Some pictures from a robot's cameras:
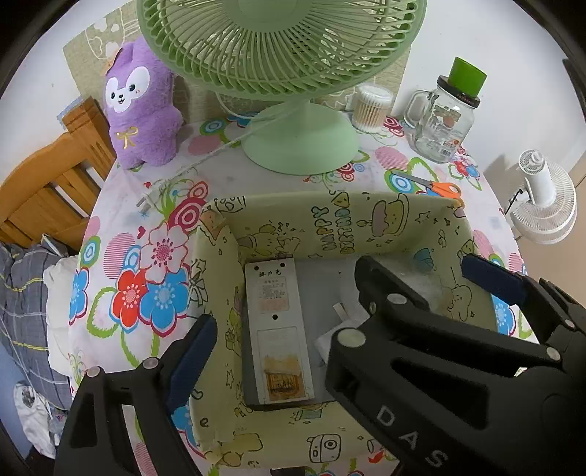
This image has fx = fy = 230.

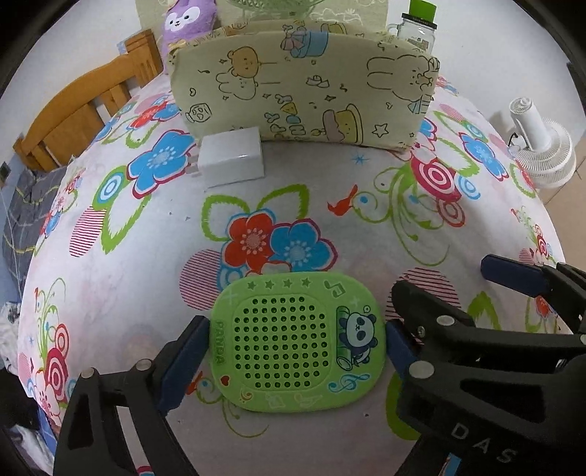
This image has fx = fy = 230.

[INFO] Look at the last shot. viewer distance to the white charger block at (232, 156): 13.8 cm
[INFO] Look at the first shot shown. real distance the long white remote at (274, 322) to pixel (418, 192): 25.6 cm
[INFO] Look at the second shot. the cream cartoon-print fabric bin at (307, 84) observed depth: 12.0 cm
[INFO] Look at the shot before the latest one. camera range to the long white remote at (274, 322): 17.4 cm
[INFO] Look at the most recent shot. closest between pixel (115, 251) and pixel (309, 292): pixel (309, 292)
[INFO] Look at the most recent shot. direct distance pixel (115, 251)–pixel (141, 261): 3.4 cm
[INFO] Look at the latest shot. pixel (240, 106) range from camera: 14.0 cm
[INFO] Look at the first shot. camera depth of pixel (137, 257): 22.3 cm
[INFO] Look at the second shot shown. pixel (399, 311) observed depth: 10.4 cm
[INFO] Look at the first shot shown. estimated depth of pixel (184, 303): 20.5 cm
